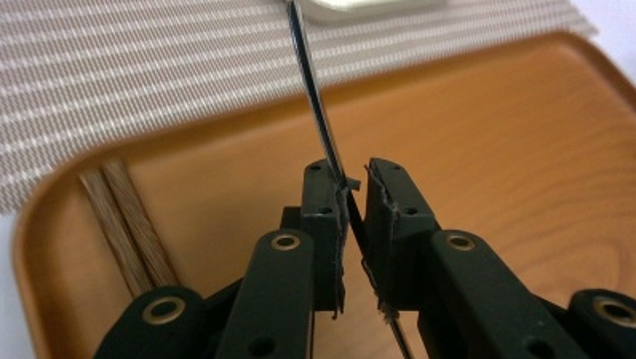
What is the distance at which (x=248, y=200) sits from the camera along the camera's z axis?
0.14 meters

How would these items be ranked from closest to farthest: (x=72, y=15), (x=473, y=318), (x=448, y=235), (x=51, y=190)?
(x=473, y=318), (x=448, y=235), (x=51, y=190), (x=72, y=15)

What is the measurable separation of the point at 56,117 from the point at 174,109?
0.142 ft

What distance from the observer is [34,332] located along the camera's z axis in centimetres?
9.4

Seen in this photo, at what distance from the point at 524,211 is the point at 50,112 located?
225mm

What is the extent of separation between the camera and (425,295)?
0.08 m

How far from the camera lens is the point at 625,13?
0.35 m

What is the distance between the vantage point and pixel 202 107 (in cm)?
15.6

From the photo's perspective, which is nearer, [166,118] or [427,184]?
[166,118]

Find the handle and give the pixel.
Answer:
(314, 88)

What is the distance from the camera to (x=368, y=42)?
208 mm

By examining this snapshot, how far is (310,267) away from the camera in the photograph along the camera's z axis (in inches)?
2.56

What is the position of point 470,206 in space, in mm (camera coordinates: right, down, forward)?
(77, 14, 174)

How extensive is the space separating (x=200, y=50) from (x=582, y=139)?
0.24 m

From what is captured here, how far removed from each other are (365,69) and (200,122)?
0.338 ft

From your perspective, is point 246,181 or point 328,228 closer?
point 328,228

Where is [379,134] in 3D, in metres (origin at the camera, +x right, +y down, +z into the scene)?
(0.031, -0.023, 0.176)

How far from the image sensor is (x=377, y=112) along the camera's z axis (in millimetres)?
182
